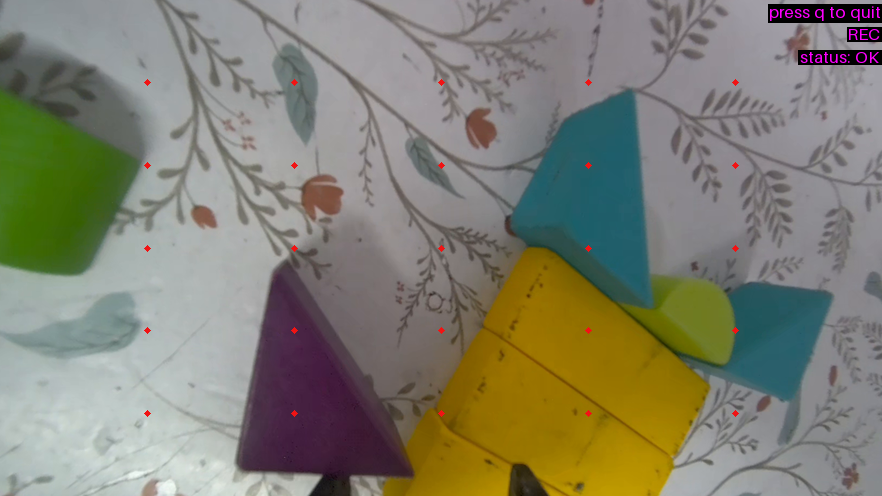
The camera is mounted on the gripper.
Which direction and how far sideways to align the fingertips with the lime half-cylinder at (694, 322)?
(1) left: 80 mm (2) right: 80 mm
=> 2
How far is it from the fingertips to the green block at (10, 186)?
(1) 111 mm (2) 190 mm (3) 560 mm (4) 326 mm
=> 1
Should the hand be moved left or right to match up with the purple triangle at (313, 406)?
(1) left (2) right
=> 1
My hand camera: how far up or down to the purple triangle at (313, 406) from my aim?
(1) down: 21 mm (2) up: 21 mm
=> 2
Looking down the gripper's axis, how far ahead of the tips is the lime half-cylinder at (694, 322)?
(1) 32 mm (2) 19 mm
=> 1
